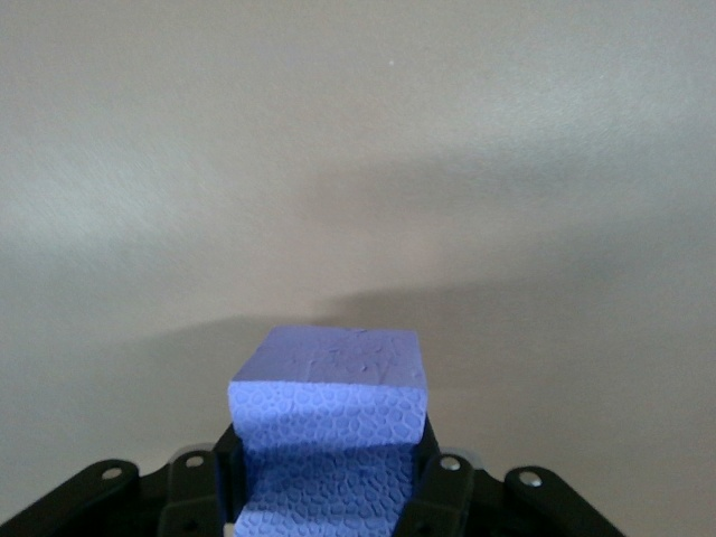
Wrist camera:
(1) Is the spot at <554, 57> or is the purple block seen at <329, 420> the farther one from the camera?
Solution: The spot at <554, 57> is further.
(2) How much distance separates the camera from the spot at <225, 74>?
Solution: I'd say 8.3 inches.
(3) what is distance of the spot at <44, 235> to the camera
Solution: I'd say 8.5 inches.
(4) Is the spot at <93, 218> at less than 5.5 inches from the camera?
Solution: no
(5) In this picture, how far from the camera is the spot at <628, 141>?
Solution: The spot at <628, 141> sits about 9.2 inches away.
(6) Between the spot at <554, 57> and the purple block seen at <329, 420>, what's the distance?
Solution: Roughly 8.3 inches.
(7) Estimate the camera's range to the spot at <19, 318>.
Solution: 8.8 inches or so.
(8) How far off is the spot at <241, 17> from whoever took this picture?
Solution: The camera is 8.1 inches from the spot at <241, 17>.
